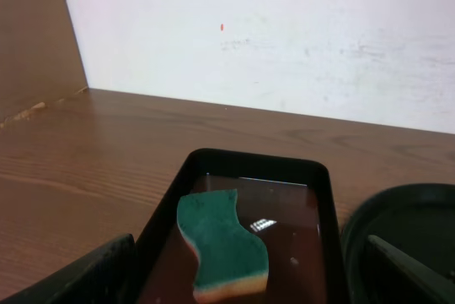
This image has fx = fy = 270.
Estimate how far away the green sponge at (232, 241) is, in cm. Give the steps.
True span ≈ 6.3 cm
Edge pixels: (192, 250), (255, 236)
Span in pixels = √((255 - 192)² + (250 - 236)²) = 65 px
Distance from the camera = focal length · true span / span in pixels = 270 · 6.3 / 65 = 26.2 cm
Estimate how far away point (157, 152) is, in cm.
45.4
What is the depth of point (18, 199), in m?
0.34
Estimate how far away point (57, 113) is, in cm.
56.6
